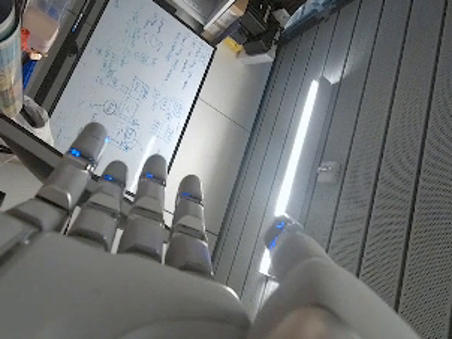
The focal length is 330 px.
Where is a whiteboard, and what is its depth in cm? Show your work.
Position in the image: (130, 90)
Endpoints: (79, 61), (188, 115)
Apparent span = sqrt((188 - 79)^2 + (115 - 61)^2) = 122 px
Actual span: about 71.7 cm
Distance from the camera = focal length * actual span / apparent span = 330 * 71.7 / 122 = 193.9 cm
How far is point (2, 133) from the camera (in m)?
0.522
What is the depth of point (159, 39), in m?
2.139
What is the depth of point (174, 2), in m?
2.269
